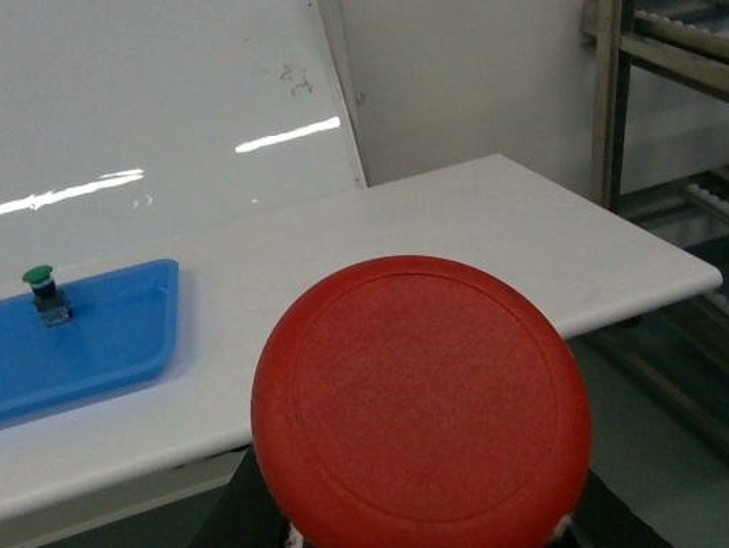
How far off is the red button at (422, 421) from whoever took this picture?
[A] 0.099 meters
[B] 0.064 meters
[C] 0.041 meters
[B] 0.064 meters

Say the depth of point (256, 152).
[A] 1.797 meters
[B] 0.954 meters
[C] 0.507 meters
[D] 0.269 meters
[B] 0.954 meters

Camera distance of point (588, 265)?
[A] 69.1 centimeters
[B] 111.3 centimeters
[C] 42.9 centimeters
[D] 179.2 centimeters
[A] 69.1 centimeters

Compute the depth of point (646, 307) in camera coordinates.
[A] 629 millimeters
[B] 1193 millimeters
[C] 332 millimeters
[A] 629 millimeters

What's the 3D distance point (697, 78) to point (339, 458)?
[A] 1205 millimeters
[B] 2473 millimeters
[A] 1205 millimeters

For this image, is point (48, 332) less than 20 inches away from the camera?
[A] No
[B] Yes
[A] No

